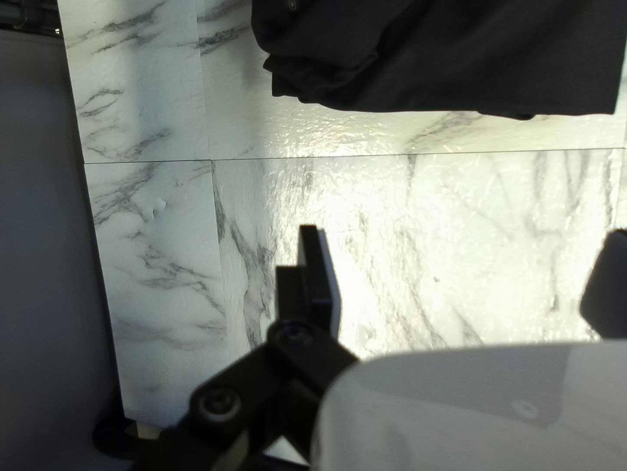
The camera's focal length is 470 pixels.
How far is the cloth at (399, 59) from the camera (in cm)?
30.4
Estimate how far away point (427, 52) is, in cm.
32.7
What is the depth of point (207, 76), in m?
0.409
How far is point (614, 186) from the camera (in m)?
0.304
